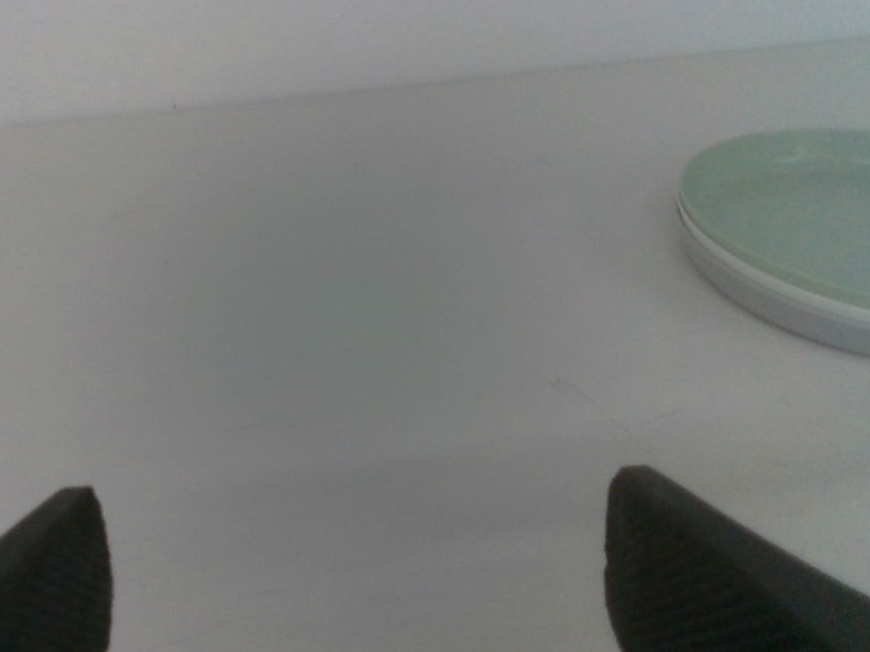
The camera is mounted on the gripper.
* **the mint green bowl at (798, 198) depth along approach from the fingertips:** 32.9 cm.
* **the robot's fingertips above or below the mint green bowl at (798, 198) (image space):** Below.
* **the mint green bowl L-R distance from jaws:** 24.2 cm right.
